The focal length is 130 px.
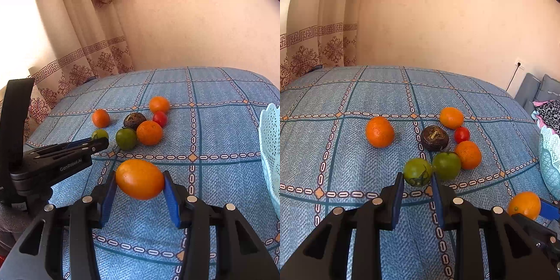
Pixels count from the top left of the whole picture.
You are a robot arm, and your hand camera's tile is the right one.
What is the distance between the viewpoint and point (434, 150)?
174 mm

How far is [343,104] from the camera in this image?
20.2 cm

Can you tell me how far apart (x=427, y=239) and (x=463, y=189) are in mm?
76

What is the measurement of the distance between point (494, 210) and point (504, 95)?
0.480 m

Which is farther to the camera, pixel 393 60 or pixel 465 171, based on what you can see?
pixel 393 60

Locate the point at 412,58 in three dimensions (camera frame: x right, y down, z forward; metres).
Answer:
(-0.056, -0.641, 0.904)

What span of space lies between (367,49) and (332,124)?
943mm

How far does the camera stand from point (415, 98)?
258 millimetres

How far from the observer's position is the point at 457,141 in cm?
19.6

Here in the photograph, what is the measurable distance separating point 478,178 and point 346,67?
46.7 cm

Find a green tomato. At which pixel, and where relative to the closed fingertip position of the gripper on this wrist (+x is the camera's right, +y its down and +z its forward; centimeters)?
[417,172], offset (0.0, -1.0, -1.9)

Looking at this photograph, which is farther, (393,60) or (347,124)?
(393,60)

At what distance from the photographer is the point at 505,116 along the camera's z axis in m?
0.288

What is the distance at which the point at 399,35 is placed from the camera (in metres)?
0.748

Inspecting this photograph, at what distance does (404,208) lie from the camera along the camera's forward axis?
12.5cm

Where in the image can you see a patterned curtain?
(300, 58)

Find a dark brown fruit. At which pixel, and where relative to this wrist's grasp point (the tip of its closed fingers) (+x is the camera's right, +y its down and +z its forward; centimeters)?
[434, 138], offset (2.2, -3.9, 4.2)

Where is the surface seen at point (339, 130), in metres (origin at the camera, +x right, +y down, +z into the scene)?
(-0.116, -0.014, 0.165)

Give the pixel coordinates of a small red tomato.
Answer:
[462,134]

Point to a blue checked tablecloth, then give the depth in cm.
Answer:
(311, 150), 13.3 cm

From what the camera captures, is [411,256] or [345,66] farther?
[345,66]

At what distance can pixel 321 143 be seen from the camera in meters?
0.145
